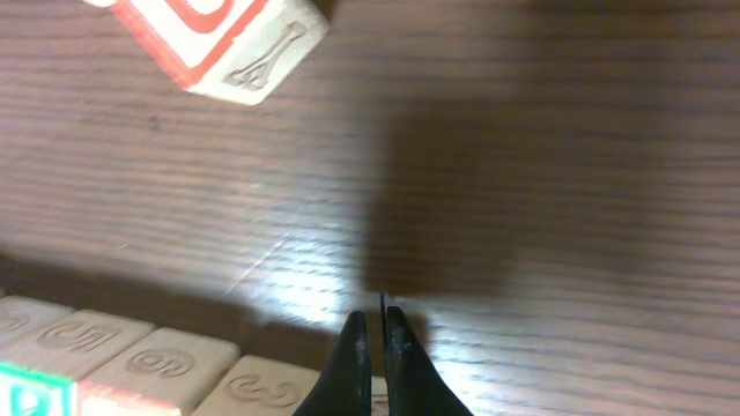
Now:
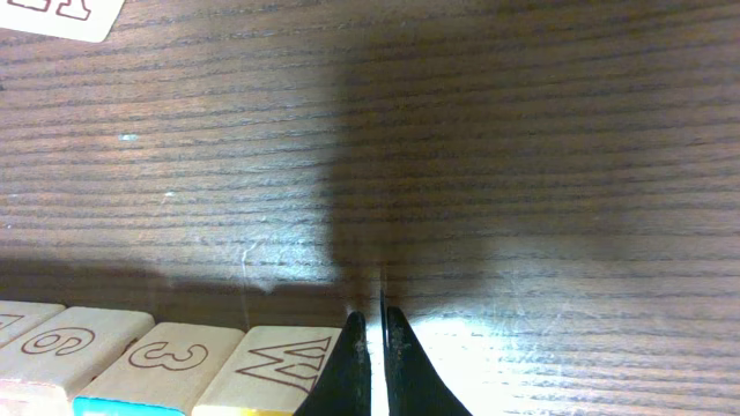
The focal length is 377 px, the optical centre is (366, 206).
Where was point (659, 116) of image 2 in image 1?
[738, 238]
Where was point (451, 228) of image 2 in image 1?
[539, 307]
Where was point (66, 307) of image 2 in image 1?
[154, 328]
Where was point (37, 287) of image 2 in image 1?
[132, 305]
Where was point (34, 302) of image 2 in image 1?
[124, 318]
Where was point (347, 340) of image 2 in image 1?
on the gripper
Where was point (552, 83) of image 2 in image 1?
[646, 198]
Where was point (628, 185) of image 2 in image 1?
[704, 293]
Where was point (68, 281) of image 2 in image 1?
[164, 304]
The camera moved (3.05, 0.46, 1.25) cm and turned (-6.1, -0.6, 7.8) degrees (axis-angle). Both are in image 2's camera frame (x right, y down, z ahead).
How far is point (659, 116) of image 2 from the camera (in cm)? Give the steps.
In image 1: (738, 238)
Lens distortion: small
With the camera's turn undone = (738, 238) rotated by (6.1, 0.6, -7.8) degrees = (745, 146)
Parallax in x = 745 - 659 = 86 px
Pixels from centre = 745 - 366 = 379 px
Depth = (focal length · move right - pixels from centre · move ahead) / parallax = (377 · 3.05 - 379 · 1.25) / 86 = (1149.85 - 473.75) / 86 = 676.1 / 86 = 7.9 cm
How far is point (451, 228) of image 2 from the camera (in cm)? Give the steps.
In image 1: (539, 307)
Lens distortion: small
With the camera's turn undone = (539, 307) rotated by (6.1, 0.6, -7.8) degrees = (550, 241)
Parallax in x = 550 - 451 = 99 px
Pixels from centre = 550 - 366 = 184 px
Depth = (focal length · move right - pixels from centre · move ahead) / parallax = (377 · 3.05 - 184 · 1.25) / 99 = (1149.85 - 230) / 99 = 919.85 / 99 = 9.3 cm
